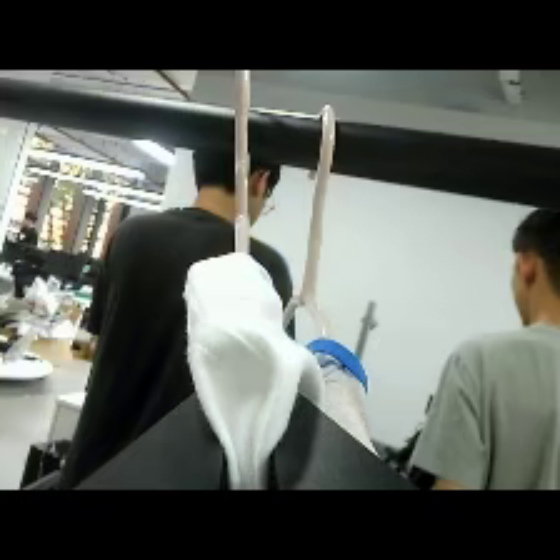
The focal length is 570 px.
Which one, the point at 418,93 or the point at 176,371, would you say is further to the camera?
the point at 418,93

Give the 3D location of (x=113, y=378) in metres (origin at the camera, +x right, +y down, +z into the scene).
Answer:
(-0.260, 0.140, 1.156)

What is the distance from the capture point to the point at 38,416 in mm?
3186

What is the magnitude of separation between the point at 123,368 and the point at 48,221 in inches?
168.72

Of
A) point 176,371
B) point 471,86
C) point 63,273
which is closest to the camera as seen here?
point 176,371

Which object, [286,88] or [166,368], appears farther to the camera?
[286,88]

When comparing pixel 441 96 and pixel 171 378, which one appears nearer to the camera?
pixel 171 378

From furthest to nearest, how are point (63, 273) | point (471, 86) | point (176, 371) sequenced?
1. point (63, 273)
2. point (471, 86)
3. point (176, 371)

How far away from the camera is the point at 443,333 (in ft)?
8.723

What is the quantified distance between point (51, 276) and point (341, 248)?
2.714 metres

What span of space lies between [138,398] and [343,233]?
1.902 metres

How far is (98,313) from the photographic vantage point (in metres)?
1.278

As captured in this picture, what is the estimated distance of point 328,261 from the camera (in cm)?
282.7

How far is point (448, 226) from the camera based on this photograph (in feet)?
8.908

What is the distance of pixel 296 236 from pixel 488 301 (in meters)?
0.933

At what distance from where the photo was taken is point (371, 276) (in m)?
2.775

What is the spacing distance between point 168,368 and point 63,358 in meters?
3.696

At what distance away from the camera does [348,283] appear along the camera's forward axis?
9.172 feet

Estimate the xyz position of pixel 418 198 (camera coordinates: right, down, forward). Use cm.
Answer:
(84.7, -53.5, 276.4)

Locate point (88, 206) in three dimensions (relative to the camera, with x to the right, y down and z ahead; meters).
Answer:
(-1.376, -0.923, 5.117)

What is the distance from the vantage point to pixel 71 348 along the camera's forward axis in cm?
460.6

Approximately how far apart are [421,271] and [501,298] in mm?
371

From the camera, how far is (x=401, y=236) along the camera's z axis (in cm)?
276.2
